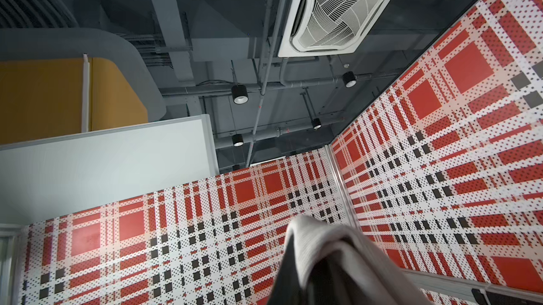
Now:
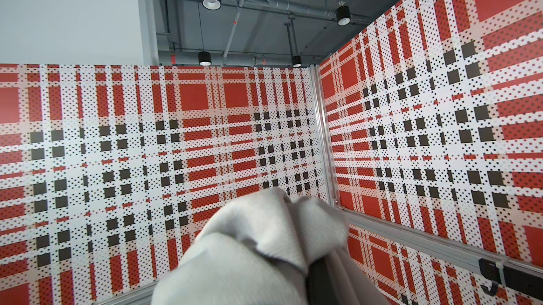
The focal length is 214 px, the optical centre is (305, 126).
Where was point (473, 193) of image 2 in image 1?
[455, 235]
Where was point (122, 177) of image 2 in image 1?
[204, 262]
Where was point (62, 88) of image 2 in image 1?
[166, 204]
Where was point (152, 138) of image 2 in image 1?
[220, 229]
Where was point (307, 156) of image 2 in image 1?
[335, 220]
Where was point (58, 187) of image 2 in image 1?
[166, 277]
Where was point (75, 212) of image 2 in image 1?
[177, 294]
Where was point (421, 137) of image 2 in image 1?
[411, 196]
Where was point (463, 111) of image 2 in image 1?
[430, 175]
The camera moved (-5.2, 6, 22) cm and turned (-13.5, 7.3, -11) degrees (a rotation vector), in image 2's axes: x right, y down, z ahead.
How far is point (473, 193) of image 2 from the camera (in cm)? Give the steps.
Same point in image 1: (455, 235)
Lens distortion: small, but non-square pixels can throw off triangulation
Depth by eye ≈ 38.0 cm
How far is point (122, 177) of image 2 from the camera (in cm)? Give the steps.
Same point in image 1: (204, 262)
Lens distortion: small, but non-square pixels can throw off triangulation
Depth by eye ≈ 51.1 cm
